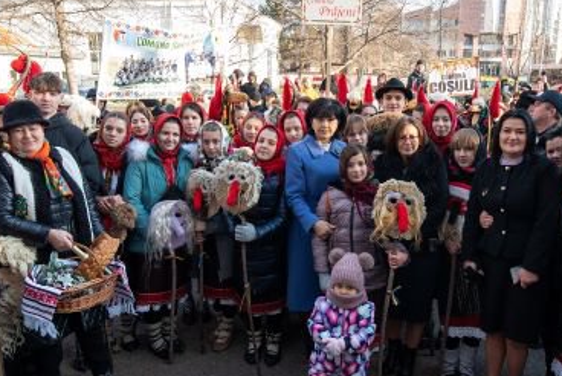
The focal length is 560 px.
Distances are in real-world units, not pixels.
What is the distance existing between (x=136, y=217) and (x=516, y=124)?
3105mm

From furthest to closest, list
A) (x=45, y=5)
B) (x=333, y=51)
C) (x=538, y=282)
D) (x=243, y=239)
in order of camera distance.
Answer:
(x=333, y=51) → (x=45, y=5) → (x=243, y=239) → (x=538, y=282)

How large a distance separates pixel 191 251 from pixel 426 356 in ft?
7.69

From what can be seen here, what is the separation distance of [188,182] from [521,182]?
8.75ft

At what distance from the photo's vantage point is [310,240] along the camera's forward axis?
4740 millimetres

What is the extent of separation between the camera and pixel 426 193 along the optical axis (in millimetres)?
4356

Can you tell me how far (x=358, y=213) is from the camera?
436 centimetres

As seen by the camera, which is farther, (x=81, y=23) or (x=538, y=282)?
(x=81, y=23)

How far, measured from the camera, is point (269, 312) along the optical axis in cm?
495

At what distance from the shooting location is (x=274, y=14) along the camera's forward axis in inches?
689

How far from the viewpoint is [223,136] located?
5320 millimetres

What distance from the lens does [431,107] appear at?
5.38 meters

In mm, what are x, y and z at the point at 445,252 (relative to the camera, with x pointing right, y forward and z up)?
(1409, 4749, -553)

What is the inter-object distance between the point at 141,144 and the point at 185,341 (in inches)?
74.7

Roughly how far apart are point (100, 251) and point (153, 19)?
15636 millimetres

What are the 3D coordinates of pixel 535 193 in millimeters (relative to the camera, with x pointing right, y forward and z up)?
(1720, 3723, -35)

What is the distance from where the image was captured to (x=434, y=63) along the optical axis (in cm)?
1815

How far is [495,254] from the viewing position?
3883mm

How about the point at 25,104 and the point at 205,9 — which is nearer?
the point at 25,104

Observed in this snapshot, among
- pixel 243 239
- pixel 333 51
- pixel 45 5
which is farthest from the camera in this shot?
pixel 333 51

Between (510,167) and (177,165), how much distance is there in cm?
282

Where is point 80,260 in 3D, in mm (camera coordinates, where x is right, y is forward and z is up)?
(-1371, 3899, -496)
